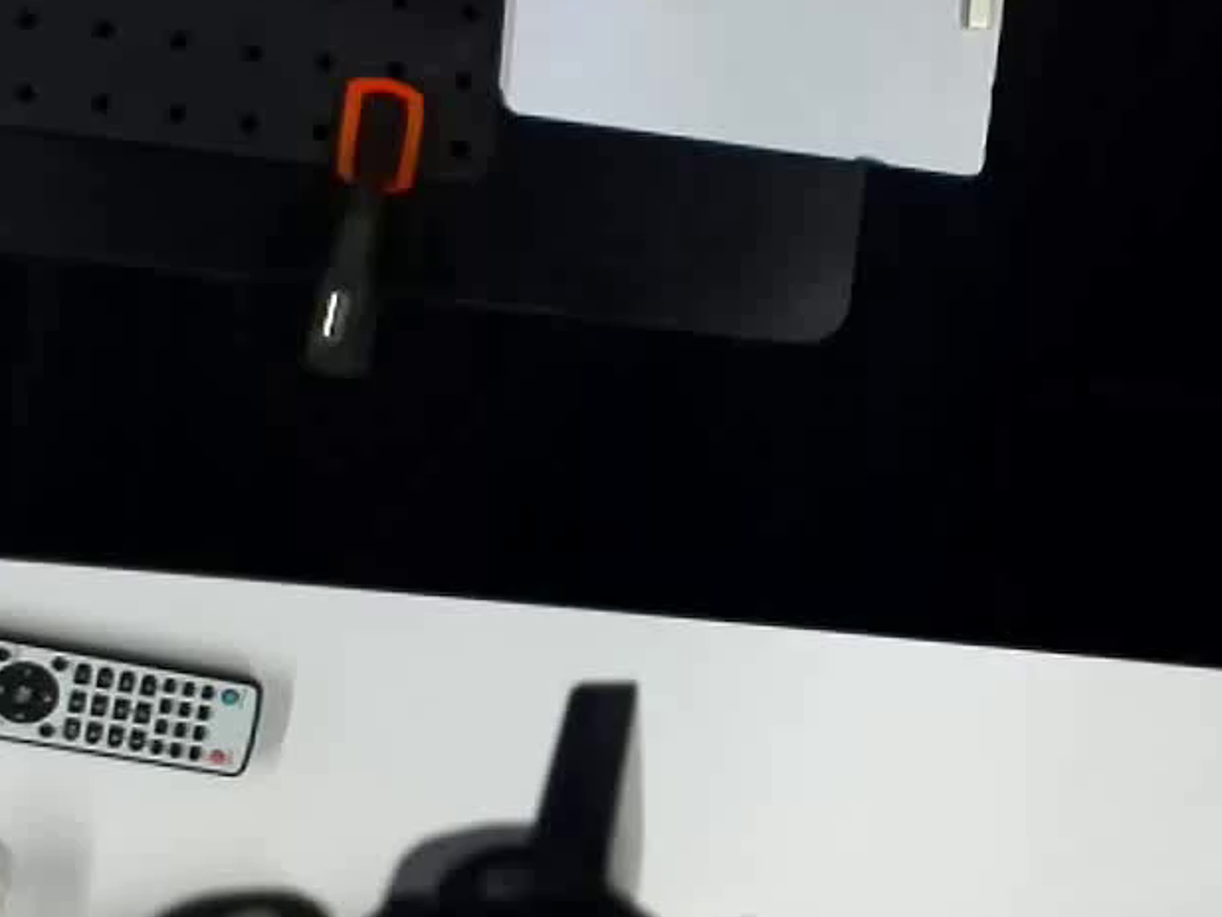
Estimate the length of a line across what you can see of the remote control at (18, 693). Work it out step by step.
Physical span ≈ 4.7 cm
Endpoints: (11, 739), (27, 641)
Apparent span = √((27 - 11)² + (739 - 641)²) = 99 px
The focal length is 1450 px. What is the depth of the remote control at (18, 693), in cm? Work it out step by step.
Distance = focal length · physical span / apparent span = 1450 · 4.7 / 99 = 68.8 cm
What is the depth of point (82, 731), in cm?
68.6
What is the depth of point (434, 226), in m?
0.561
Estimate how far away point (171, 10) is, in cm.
52.1
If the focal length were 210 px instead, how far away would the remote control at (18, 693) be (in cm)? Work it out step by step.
Distance = focal length · physical span / apparent span = 210 · 4.7 / 99 = 10.0 cm
